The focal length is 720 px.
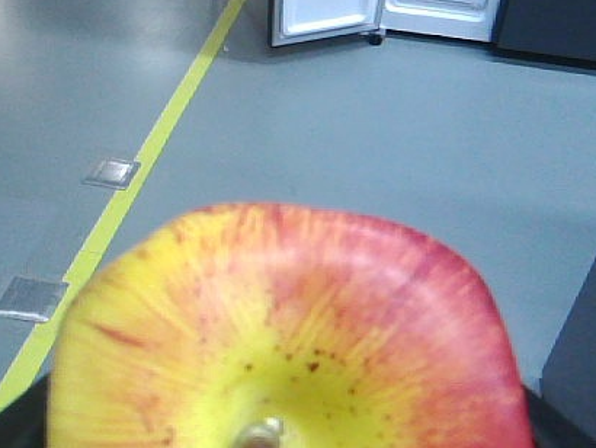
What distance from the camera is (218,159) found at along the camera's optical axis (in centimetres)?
189.2

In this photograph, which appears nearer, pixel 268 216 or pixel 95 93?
pixel 268 216

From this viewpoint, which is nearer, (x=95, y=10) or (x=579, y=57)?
(x=579, y=57)

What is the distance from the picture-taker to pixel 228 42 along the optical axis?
2.372 m

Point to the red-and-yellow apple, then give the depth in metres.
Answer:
(288, 408), 0.095 metres

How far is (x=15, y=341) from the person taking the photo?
1408mm

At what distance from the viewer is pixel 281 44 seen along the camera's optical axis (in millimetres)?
2278

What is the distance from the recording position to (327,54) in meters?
2.342

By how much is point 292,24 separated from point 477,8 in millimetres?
637

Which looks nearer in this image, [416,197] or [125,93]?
[416,197]

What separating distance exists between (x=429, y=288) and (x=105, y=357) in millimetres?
43

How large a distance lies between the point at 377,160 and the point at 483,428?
6.070 feet

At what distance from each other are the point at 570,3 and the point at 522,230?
34.98 inches

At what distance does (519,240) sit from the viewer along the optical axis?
1.708 metres

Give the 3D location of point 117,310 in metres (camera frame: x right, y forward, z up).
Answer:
(-0.023, 0.092, -0.011)

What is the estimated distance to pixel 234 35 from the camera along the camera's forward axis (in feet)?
7.932

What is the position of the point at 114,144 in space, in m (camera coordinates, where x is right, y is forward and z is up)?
(-0.492, 1.916, 0.212)

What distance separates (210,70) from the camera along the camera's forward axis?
7.343 feet
